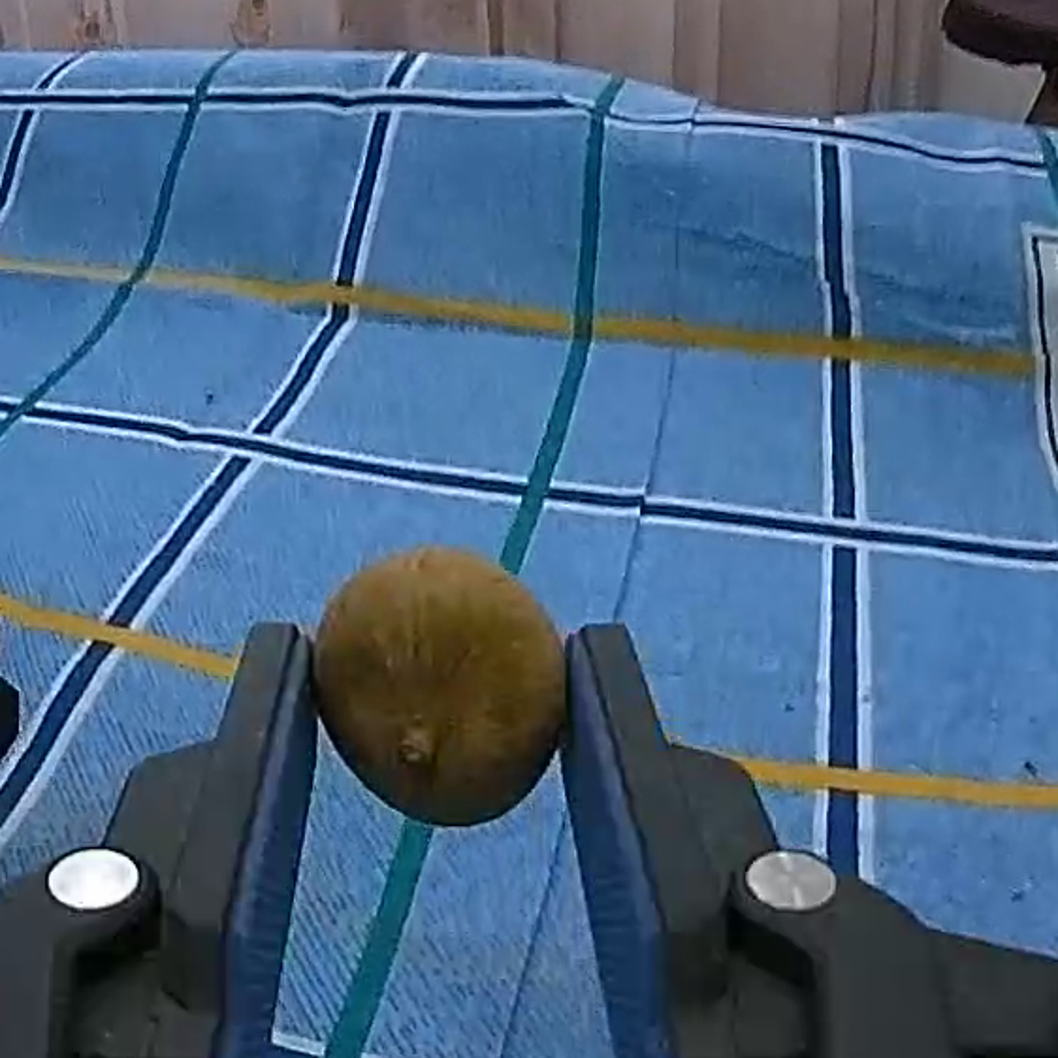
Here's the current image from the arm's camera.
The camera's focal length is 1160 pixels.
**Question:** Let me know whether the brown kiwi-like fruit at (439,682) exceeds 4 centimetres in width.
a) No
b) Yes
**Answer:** a

